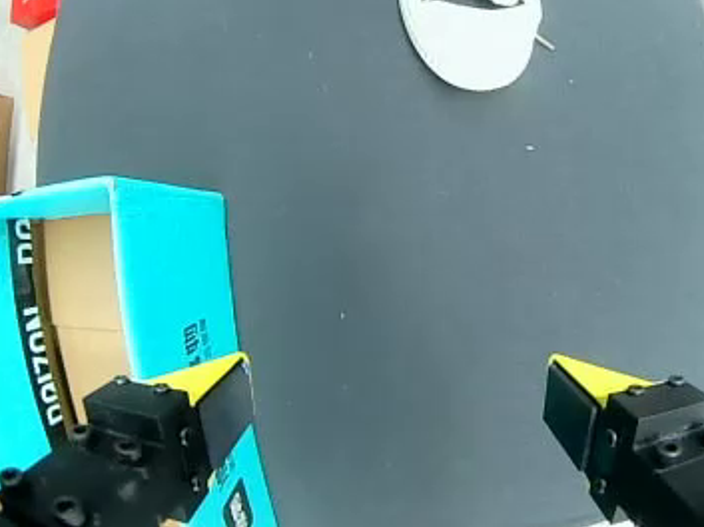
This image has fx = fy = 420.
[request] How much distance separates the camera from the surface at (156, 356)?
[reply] around 20.7 cm
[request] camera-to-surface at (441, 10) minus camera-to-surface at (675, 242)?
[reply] around -4.8 cm
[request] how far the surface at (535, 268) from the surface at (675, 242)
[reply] around 14.1 cm
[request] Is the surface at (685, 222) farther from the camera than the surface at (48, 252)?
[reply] no
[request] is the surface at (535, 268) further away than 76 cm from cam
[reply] no
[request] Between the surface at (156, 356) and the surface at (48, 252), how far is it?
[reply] around 23.7 cm
